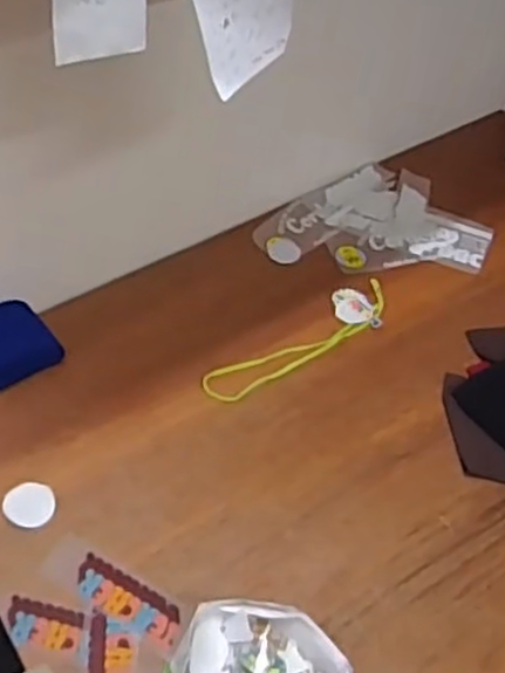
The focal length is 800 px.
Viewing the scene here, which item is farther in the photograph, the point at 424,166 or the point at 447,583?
the point at 424,166

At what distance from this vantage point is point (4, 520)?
3.169 feet

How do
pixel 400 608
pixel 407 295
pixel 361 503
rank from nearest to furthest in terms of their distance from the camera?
pixel 400 608
pixel 361 503
pixel 407 295

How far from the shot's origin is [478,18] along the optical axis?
4.971 feet

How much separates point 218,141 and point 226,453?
1.685 ft

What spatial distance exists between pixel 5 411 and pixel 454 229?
808 millimetres

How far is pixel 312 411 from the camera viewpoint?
1109mm

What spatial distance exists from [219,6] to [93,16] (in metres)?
0.12

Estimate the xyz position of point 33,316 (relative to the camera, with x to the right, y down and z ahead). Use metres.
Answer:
(-0.316, -0.028, 1.173)

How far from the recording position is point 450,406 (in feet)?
3.70

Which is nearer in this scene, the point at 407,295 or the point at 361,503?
the point at 361,503

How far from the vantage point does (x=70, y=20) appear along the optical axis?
606 mm

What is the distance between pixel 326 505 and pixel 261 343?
0.923 feet

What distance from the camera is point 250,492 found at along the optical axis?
3.278 ft

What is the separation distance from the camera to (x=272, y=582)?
930 millimetres

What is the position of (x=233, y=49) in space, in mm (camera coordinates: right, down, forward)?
(-16, -251, 715)

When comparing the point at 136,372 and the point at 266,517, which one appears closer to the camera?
the point at 266,517

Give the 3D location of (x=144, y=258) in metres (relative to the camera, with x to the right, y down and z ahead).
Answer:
(-0.170, -0.123, 1.284)

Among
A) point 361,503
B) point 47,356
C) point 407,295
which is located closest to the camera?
point 361,503

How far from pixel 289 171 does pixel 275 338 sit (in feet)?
1.15

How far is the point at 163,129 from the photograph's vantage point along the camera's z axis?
1.21 meters

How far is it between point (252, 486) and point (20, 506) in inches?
11.14

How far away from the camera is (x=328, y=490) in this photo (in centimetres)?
102.4
